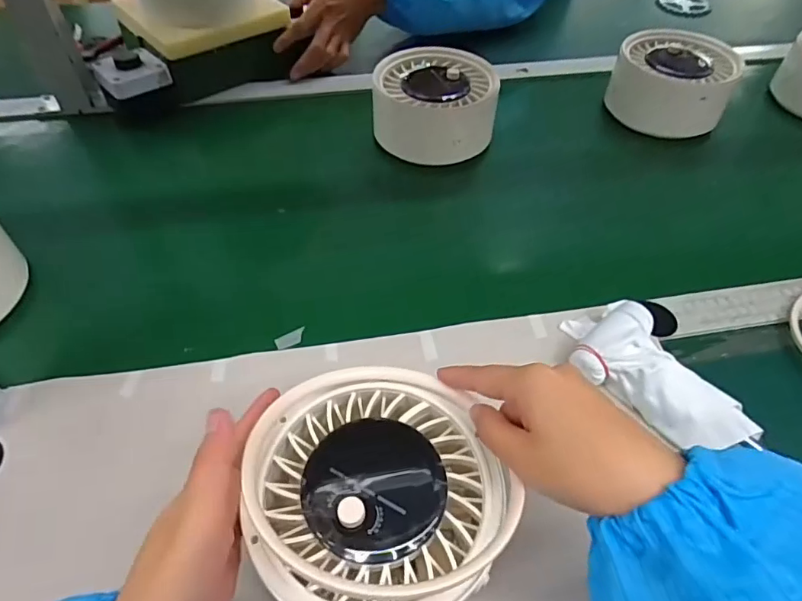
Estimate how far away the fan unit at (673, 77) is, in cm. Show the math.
Endpoints: (608, 82), (738, 82)
True span ≈ 16.3 cm
Span in the image = 738 − 608 = 130 px
Focal length ≈ 510 px
Depth = focal length × true span ÷ span in the image = 510 × 16.3 ÷ 130 = 63.9 cm
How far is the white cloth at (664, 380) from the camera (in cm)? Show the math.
Endpoints: (587, 317), (760, 449)
True span ≈ 16.3 cm
Span in the image = √((760 − 587)² + (449 − 317)²) = 218 px
Depth = focal length × true span ÷ span in the image = 510 × 16.3 ÷ 218 = 38.1 cm
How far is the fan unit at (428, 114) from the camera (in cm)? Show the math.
Endpoints: (372, 105), (497, 105)
True span ≈ 14.8 cm
Span in the image = 497 − 372 = 125 px
Depth = focal length × true span ÷ span in the image = 510 × 14.8 ÷ 125 = 60.4 cm
